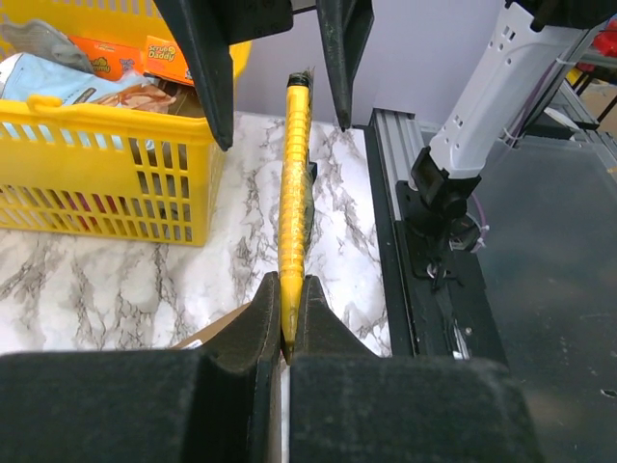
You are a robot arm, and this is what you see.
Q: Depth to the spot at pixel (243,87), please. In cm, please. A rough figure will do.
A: 75 cm
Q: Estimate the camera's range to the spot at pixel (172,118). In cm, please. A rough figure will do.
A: 33 cm
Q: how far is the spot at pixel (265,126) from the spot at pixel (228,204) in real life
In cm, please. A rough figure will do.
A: 21 cm
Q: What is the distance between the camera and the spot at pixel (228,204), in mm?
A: 598 mm
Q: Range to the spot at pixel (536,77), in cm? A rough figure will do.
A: 38 cm
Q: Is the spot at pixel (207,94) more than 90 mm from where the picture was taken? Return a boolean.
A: true
